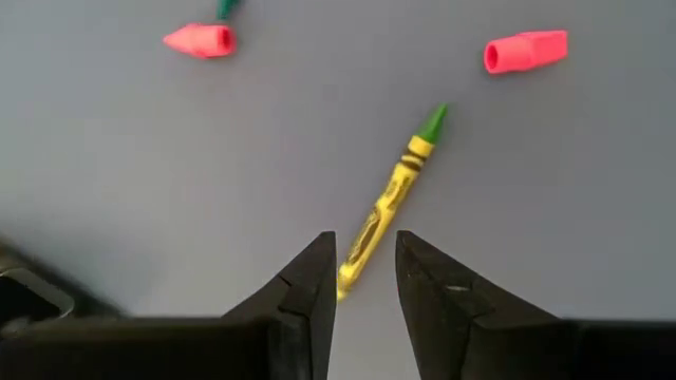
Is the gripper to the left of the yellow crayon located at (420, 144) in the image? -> Yes
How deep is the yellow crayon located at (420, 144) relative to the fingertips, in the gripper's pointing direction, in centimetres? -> 2.6
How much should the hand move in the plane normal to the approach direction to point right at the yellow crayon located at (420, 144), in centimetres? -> 1.9 right and 2.7 up
